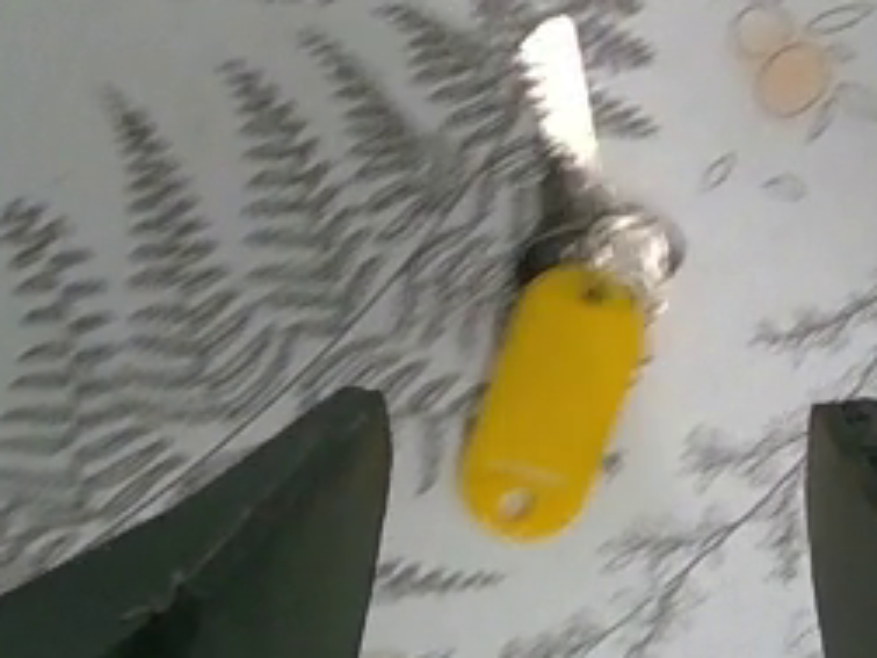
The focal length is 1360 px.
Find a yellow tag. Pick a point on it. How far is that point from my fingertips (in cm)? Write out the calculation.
Where the fingertips would meet: at (589, 431), depth ≈ 14.9 cm
Yellow tag: at (572, 339), depth ≈ 22.1 cm
Forward = object depth - fingertip depth = 22.1 - 14.9 = 7.2 cm
Right of the fingertips ≈ -0.5 cm
Down from the fingertips ≈ -0.6 cm
Straight-line distance = √(forward² + right² + down²) = √(7.2² + (-0.5)² + (-0.6)²) = 7.2 cm
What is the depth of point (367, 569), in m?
0.14
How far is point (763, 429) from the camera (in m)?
0.24
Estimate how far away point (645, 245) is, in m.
0.23
